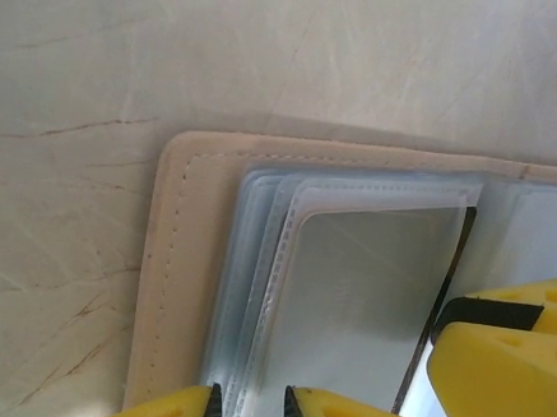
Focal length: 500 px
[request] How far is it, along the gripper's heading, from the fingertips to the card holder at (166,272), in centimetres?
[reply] 0.7 centimetres
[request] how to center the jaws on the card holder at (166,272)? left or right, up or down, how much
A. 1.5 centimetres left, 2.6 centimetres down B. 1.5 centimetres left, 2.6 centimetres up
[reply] B.
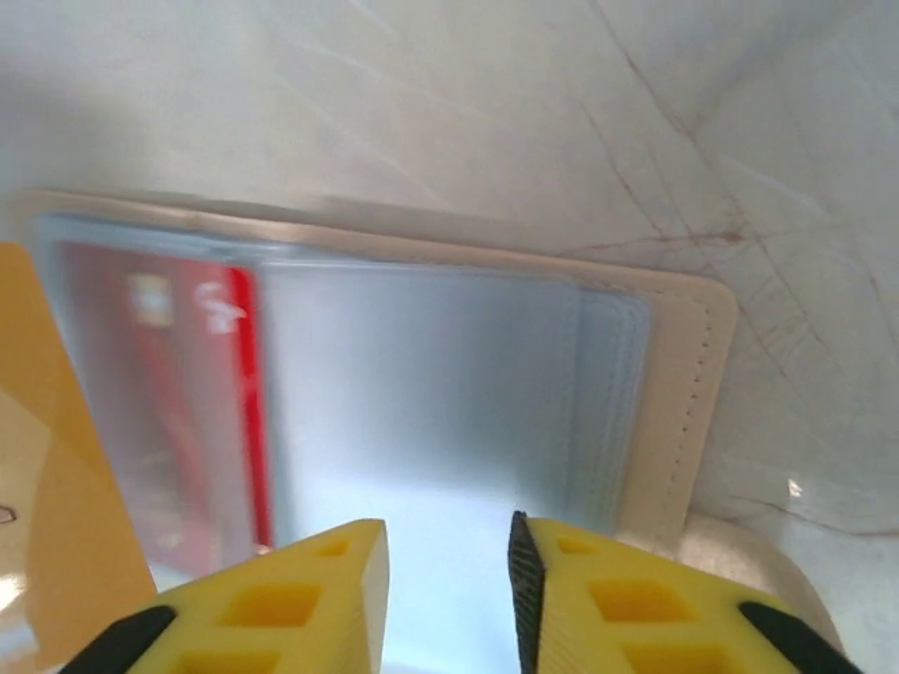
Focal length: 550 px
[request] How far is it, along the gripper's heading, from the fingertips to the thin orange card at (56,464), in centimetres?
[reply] 1.4 centimetres
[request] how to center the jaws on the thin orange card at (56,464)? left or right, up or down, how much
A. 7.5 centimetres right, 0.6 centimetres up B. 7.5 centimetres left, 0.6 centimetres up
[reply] B.
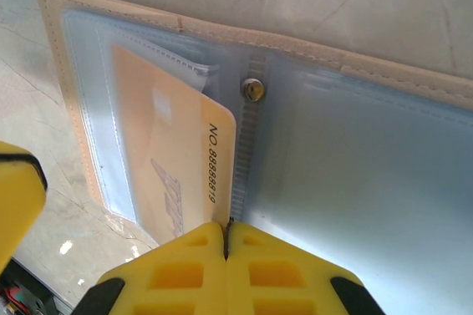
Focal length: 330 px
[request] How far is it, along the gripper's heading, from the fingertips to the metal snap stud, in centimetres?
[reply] 1.6 centimetres
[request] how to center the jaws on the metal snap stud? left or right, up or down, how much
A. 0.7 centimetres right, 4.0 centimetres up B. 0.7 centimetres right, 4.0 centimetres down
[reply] A.
